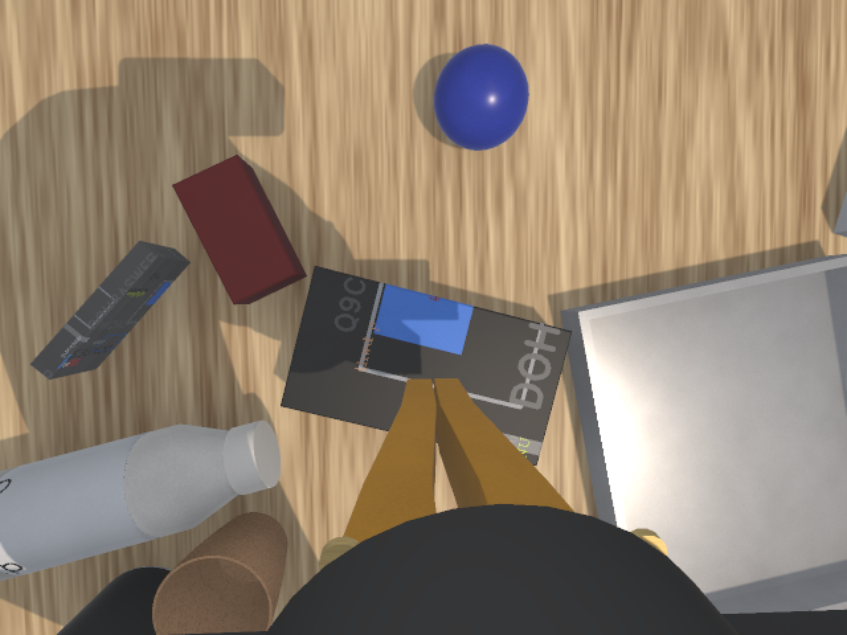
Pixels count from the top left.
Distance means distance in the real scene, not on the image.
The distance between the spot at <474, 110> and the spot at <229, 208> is 11.4 cm.
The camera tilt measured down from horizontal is 86°.
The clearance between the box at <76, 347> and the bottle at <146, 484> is 3.4 cm.
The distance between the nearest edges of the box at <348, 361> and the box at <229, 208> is 0.8 cm.
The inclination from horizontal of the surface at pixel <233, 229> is 0°.
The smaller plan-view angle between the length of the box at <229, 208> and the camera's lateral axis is 64°.
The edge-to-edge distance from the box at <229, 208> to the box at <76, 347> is 1.6 cm.
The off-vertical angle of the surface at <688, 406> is 90°.
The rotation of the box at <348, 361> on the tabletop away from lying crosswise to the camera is 14°.
